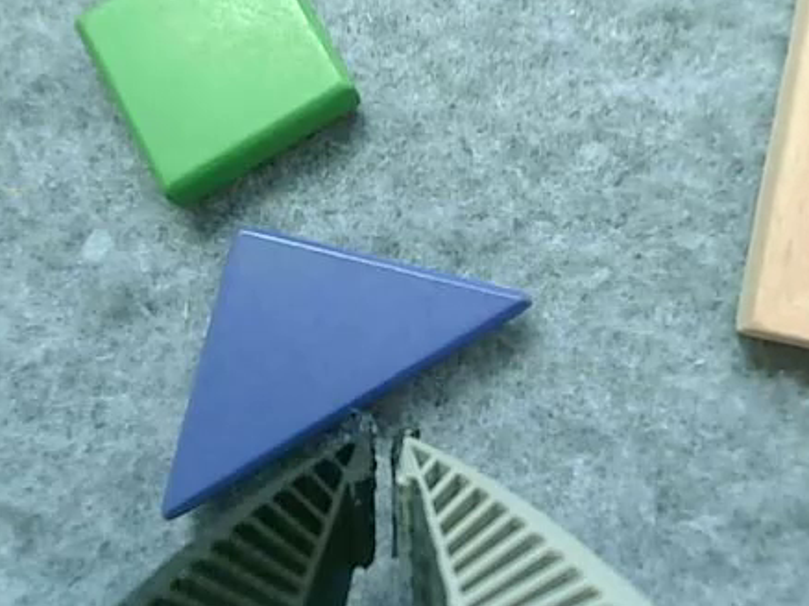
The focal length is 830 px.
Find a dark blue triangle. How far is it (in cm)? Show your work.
Pixel: (320, 353)
Edge pixels: (243, 229), (350, 413)
Size in pixels = sqrt((350 - 243)^2 + (413 - 229)^2) = 213 px
Real size ≈ 3.3 cm
Distance = focal length * real size / size in pixels = 830 * 3.3 / 213 = 12.9 cm
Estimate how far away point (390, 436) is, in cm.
13.4
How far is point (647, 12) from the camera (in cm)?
13.7
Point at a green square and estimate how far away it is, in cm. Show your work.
Pixel: (220, 58)
Edge pixels: (123, 117), (312, 9)
Size in pixels = sqrt((312 - 123)^2 + (117 - 9)^2) = 218 px
Real size ≈ 3.5 cm
Distance = focal length * real size / size in pixels = 830 * 3.5 / 218 = 13.3 cm
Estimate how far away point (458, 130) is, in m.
0.139
